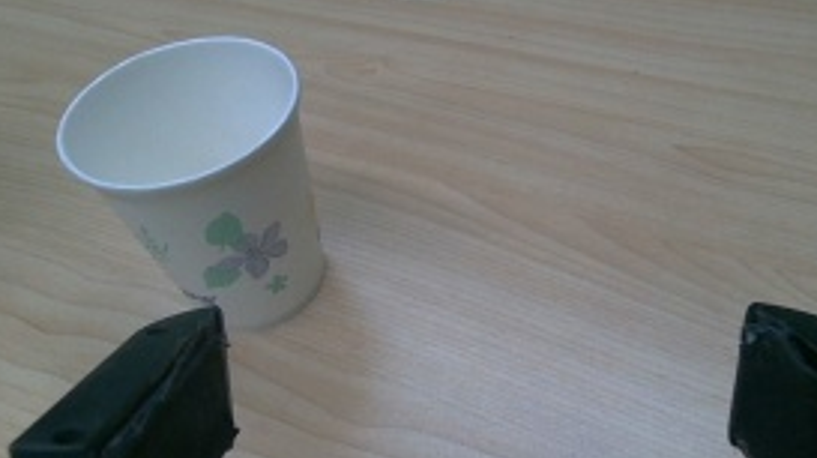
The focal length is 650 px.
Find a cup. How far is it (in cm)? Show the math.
Location: (181, 127)
Endpoints: (126, 61), (322, 267)
Span in pixels = √((322 − 126)² + (267 − 61)²) = 284 px
Actual span ≈ 9.4 cm
Depth = focal length × actual span / span in pixels = 650 × 9.4 / 284 = 21.5 cm
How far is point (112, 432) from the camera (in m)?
0.065
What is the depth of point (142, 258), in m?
0.269
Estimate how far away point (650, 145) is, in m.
0.282
